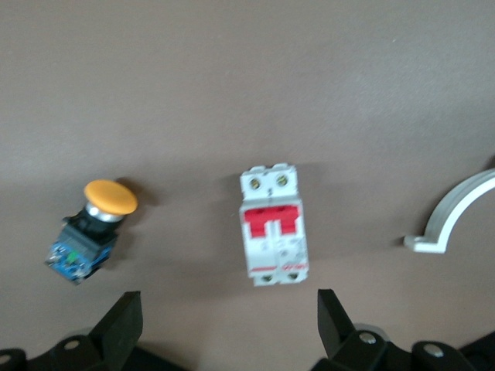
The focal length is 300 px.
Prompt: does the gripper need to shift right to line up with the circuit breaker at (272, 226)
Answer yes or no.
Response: yes

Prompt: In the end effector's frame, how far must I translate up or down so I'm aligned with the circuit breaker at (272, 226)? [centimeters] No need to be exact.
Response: For the arm to point straight at the circuit breaker at (272, 226), its up/down shift in the end effector's frame is 4 cm up.

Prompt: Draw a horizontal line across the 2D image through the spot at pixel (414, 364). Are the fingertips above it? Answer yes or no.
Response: Yes.

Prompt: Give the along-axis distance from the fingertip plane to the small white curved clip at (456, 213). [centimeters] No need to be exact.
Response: 5 cm.

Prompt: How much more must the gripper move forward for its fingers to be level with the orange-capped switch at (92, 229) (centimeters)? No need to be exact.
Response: Roughly 7 cm.

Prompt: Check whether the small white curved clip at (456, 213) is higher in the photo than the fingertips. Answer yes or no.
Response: Yes.

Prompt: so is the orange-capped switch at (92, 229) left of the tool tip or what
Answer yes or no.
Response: yes

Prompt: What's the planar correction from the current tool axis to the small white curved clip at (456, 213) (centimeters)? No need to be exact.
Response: The gripper should go 16 cm right and 4 cm up.

